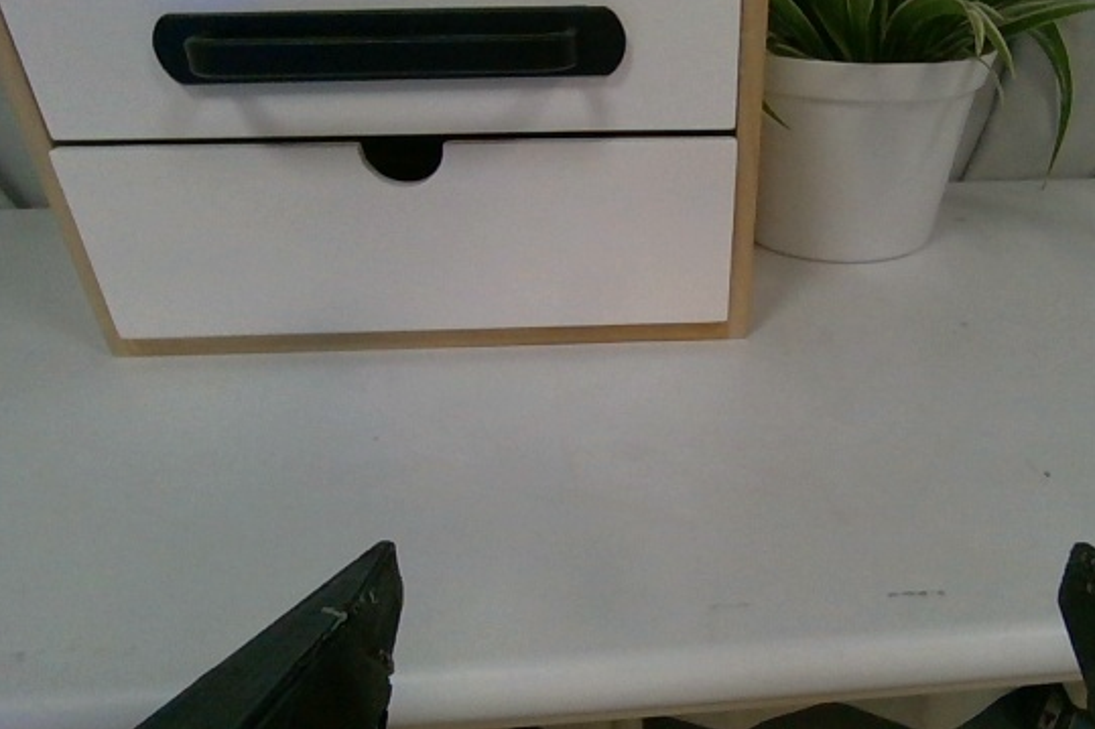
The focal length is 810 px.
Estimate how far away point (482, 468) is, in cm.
35.7
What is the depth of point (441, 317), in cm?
43.3
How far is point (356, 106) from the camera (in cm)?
36.9
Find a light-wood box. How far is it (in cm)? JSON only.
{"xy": [238, 218], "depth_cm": 39.5}
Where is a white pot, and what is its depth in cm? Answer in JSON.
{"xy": [858, 159], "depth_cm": 50.0}
